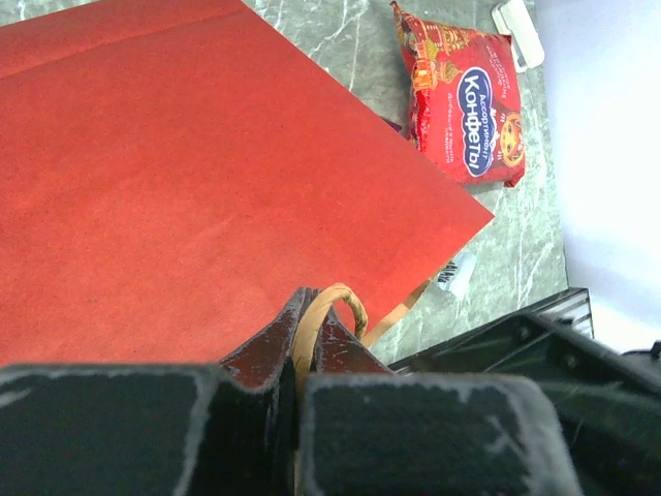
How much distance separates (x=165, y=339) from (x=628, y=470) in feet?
0.697

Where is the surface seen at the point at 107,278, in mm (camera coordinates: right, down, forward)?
(-92, 11, 167)

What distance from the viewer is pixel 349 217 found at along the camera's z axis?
18.9cm

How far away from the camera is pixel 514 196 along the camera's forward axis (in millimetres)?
621

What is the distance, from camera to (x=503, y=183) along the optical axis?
60.5 cm

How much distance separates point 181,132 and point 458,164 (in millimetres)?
353

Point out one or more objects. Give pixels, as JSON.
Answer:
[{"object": "tan loop handle", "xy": [341, 302]}]

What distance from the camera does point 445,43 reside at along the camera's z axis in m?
0.440

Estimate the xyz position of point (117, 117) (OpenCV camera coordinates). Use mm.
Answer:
(-108, -68, 204)

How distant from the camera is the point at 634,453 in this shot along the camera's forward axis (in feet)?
0.553

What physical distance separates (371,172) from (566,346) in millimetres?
133

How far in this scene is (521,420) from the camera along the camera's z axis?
0.031 metres

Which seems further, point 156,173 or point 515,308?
point 515,308

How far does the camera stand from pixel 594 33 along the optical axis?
64.0 centimetres

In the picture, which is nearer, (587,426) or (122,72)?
(587,426)

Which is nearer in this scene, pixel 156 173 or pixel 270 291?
pixel 270 291

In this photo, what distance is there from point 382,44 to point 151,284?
1.434 ft

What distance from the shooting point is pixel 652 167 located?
610mm
